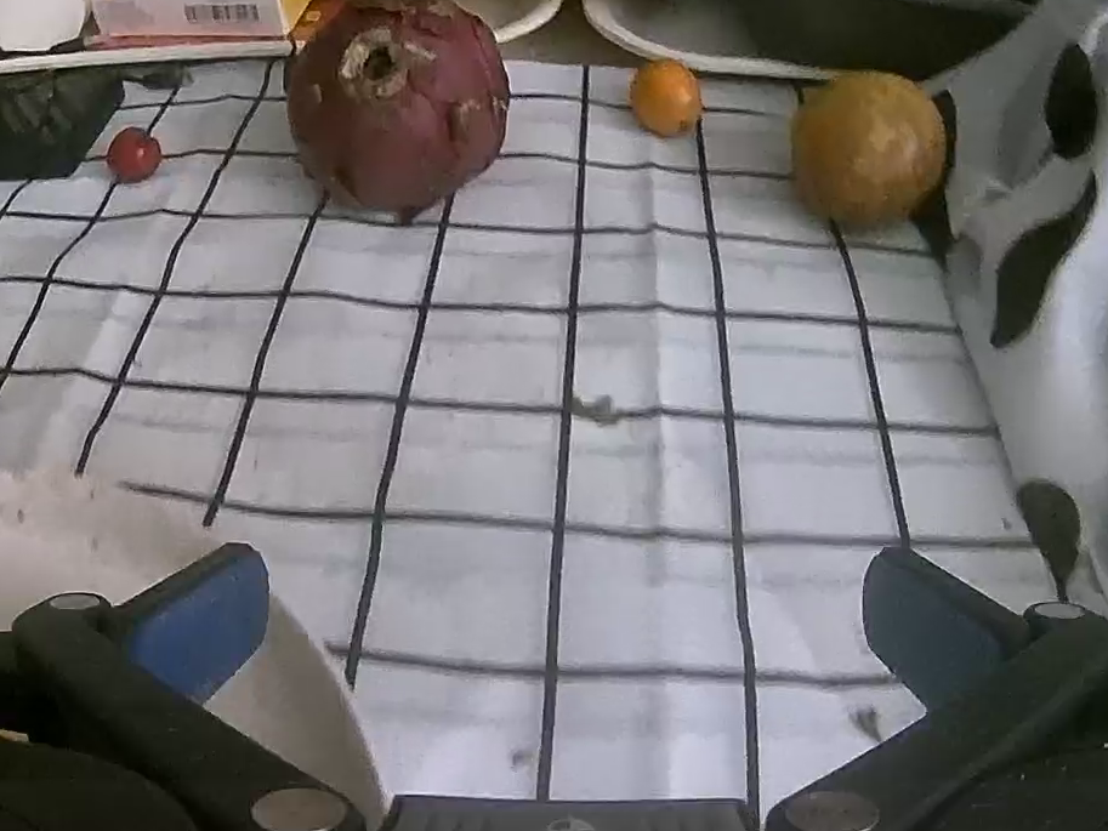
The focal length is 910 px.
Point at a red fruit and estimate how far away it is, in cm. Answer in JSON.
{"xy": [401, 94], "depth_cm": 26.9}
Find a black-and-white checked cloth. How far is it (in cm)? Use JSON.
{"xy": [577, 450], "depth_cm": 24.5}
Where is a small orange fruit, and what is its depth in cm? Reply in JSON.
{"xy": [664, 94], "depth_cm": 33.8}
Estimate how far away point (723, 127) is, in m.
0.354
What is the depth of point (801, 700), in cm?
19.6
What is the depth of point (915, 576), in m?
0.111
